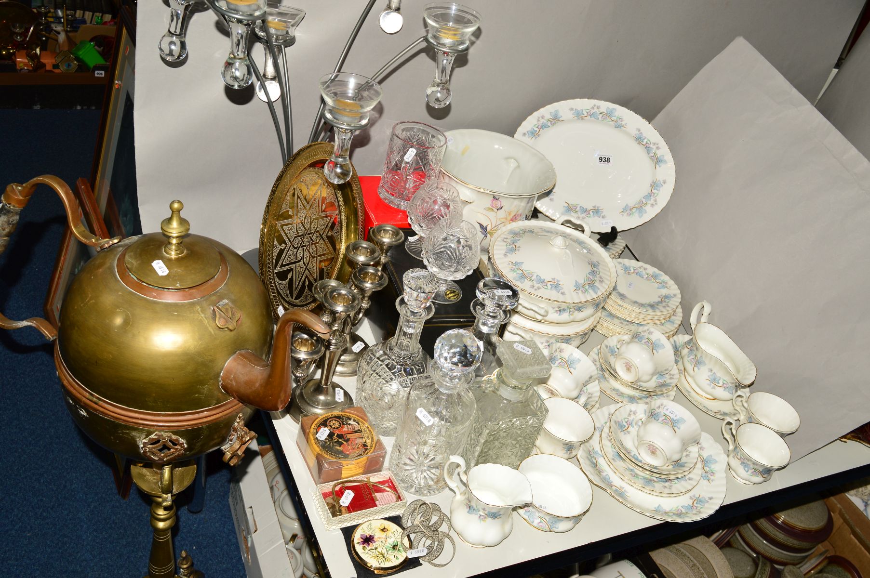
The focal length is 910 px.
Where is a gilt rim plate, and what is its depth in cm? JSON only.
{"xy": [307, 229], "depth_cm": 154.9}
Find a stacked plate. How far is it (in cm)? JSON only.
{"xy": [647, 479], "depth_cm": 149.7}
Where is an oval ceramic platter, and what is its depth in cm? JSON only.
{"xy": [600, 163], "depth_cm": 198.7}
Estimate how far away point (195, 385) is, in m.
1.212
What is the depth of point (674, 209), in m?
1.995
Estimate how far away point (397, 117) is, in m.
1.806
